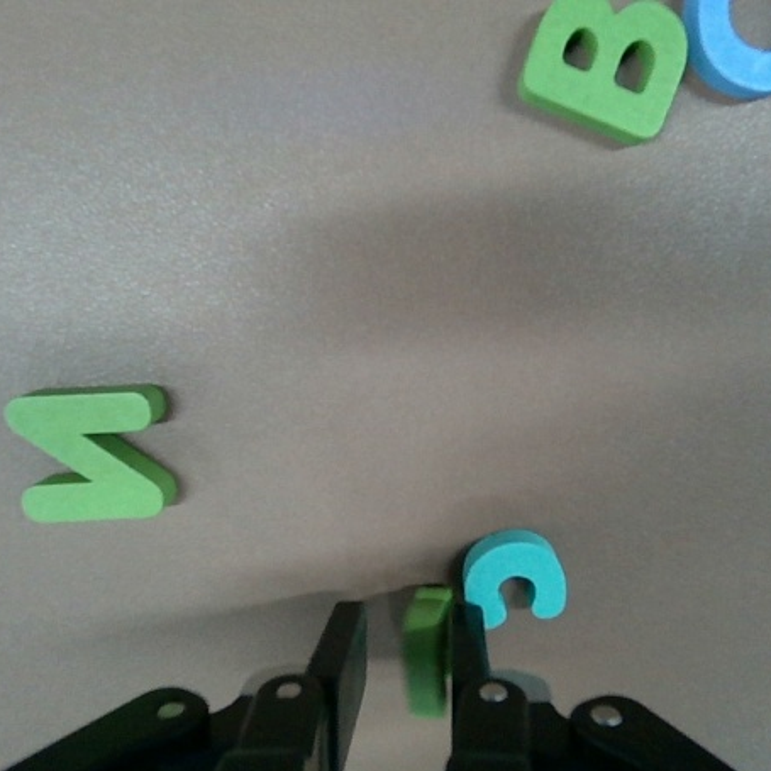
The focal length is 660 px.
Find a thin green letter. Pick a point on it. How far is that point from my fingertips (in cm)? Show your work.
Where the fingertips would meet: pixel (406, 662), depth ≈ 16.4 cm
Thin green letter: pixel (426, 651), depth ≈ 15.2 cm
Forward = object depth − fingertip depth = 15.2 − 16.4 = -1.2 cm
Right of the fingertips ≈ 0.5 cm
Down from the fingertips ≈ -0.7 cm
Total distance = √(forward² + right² + down²) = √((-1.2)² + 0.5² + (-0.7)²) = 1.5 cm
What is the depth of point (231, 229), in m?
0.14
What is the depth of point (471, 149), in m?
0.14
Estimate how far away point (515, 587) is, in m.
0.17
